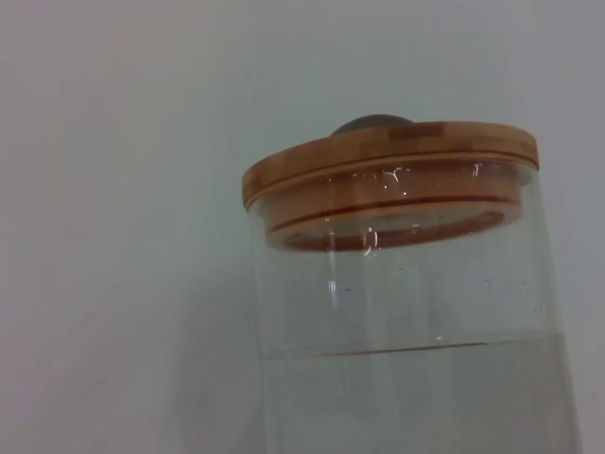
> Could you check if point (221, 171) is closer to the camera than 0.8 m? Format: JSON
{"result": true}
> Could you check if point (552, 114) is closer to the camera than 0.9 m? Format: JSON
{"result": true}
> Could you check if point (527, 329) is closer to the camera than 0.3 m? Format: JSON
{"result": false}
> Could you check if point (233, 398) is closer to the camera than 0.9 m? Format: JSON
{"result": true}
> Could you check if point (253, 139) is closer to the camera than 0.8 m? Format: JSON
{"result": true}
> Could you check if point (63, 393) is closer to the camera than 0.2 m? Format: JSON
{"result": false}
